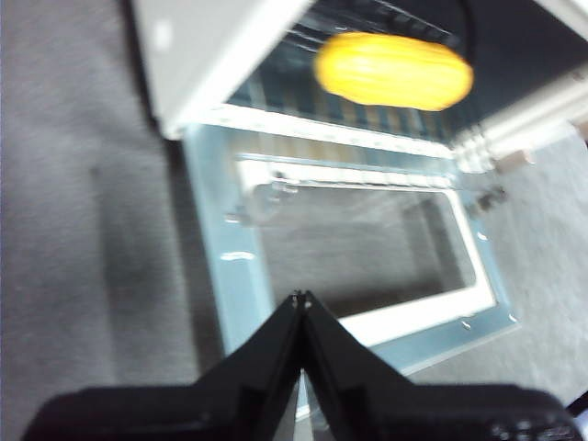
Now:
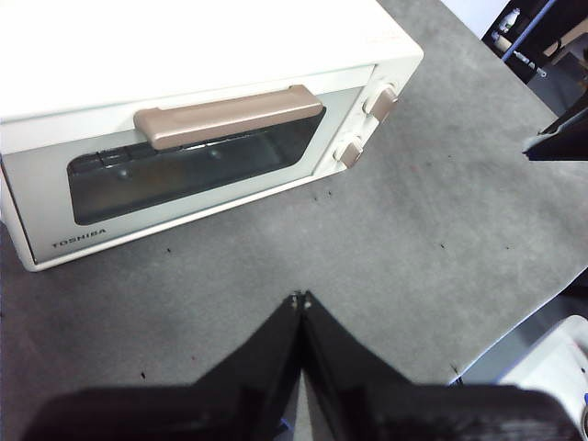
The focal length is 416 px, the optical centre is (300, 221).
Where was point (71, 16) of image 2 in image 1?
out of view
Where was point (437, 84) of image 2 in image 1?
hidden
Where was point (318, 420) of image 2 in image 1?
on the gripper
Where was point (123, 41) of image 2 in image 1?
out of view
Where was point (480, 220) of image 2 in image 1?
[556, 280]
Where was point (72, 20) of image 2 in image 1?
out of view
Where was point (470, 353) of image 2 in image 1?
hidden
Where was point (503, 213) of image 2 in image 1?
[572, 281]
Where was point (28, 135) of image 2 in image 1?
out of view
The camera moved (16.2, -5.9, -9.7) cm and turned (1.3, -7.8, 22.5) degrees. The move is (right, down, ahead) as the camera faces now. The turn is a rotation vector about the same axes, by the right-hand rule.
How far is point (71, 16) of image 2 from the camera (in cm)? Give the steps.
Match in image 1: out of view, so can't triangulate
Depth by eye ~ 26.5 cm
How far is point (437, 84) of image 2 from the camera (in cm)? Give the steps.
Match in image 1: hidden, so can't triangulate
Depth by eye ~ 77.3 cm
